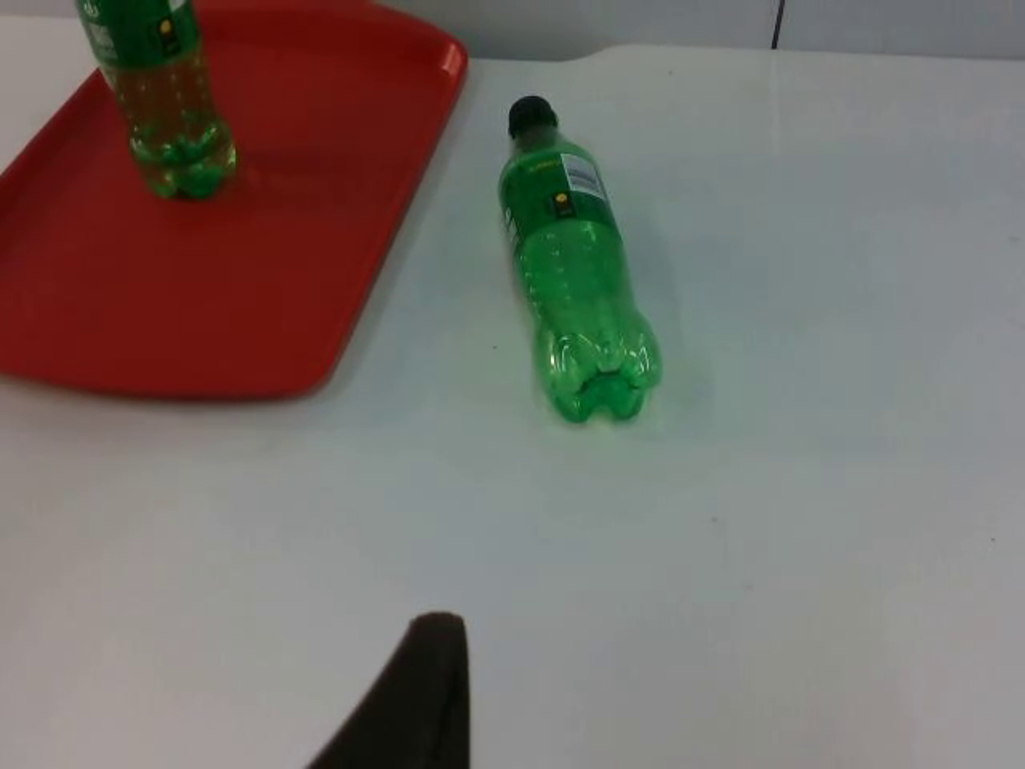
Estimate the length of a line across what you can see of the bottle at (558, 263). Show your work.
Actual size ≈ 5.6 cm
Endpoints: (521, 276), (621, 243)
Apparent size = √((621 − 521)² + (276 − 243)²) = 105 px
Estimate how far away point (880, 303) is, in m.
0.543
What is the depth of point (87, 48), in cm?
73.0
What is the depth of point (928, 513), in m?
0.455
